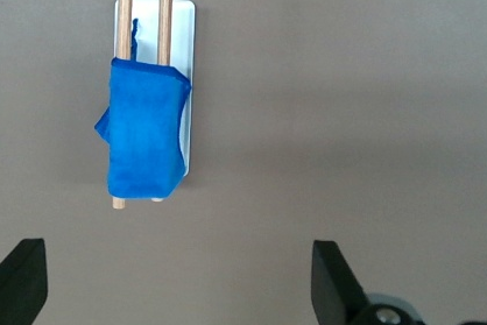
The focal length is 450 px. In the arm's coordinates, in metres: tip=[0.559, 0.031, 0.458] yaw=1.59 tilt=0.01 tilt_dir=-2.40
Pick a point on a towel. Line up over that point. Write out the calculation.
Towel: pixel (146, 129)
Going straight down, the gripper lands at: (202, 115)
Gap right in the image: about -0.061 m
Gap up in the image: about -0.001 m
Image right, in the arm's axes = (cos(yaw), sin(yaw)) = (cos(1.59), sin(1.59)) = (-0.019, 1.000)
Image up, in the arm's axes = (-sin(yaw), cos(yaw)) = (-1.000, -0.019)
Move = gap right * image right + gap up * image up = -0.061 * (-0.019, 1.000) + (-0.001) * (-1.000, -0.019) = (0.002, -0.061) m
New position = tip + move = (0.559, 0.031) + (0.002, -0.061) = (0.561, -0.030) m
Distance to move = sqrt(0.002^2 + (-0.061)^2) = 0.061 m
Lined up before the move (within 0.02 m)? 0.061 >= 0.02, so no
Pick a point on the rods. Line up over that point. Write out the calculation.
Rods: pixel (163, 28)
Going straight down, the gripper lands at: (202, 115)
Gap right in the image: about -0.039 m
Gap up in the image: about 0.112 m
Image right, in the arm's axes = (cos(yaw), sin(yaw)) = (cos(1.59), sin(1.59)) = (-0.019, 1.000)
Image up, in the arm's axes = (-sin(yaw), cos(yaw)) = (-1.000, -0.019)
Move = gap right * image right + gap up * image up = -0.039 * (-0.019, 1.000) + 0.112 * (-1.000, -0.019) = (-0.111, -0.041) m
New position = tip + move = (0.559, 0.031) + (-0.111, -0.041) = (0.448, -0.010) m
Distance to move = sqrt((-0.111)^2 + (-0.041)^2) = 0.118 m
Lined up before the move (within 0.02 m)? 0.118 >= 0.02, so no
